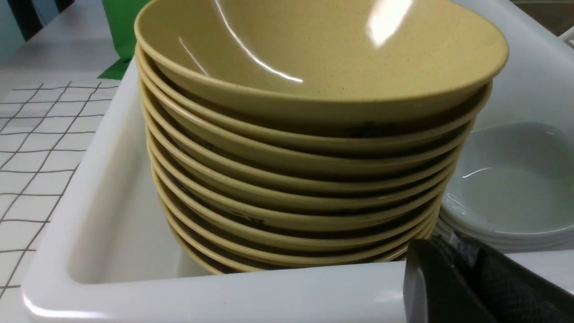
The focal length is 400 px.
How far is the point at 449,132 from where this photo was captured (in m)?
0.216

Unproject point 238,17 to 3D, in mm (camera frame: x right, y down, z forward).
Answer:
(-40, -119, 325)

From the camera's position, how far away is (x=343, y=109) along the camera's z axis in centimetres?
17.7

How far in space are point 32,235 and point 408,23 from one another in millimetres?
420

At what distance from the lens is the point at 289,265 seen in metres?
0.233

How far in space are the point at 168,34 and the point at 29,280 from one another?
16.7cm

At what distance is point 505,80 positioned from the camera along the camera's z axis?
41.9 centimetres

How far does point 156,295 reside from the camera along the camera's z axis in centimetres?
19.1

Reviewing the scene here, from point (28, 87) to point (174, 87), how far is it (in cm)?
58.7

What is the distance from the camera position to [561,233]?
0.986 feet

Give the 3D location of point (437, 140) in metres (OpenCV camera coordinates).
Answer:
(0.079, -0.014, 0.215)

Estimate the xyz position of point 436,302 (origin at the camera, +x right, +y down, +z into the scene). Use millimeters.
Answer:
(32, 29, 88)

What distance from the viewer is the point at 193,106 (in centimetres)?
19.5

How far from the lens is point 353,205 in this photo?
8.35 inches

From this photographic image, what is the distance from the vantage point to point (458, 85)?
189 mm

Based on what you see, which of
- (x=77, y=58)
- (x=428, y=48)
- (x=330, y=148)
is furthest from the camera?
(x=77, y=58)

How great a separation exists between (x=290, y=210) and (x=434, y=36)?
0.585 feet

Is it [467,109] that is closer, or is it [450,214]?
[467,109]

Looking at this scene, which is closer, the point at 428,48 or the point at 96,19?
the point at 428,48

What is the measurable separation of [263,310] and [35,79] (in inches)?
26.77

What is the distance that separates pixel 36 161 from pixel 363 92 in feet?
1.418

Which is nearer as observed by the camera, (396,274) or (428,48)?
(396,274)

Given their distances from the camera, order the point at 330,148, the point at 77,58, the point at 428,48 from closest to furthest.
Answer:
the point at 330,148 < the point at 428,48 < the point at 77,58
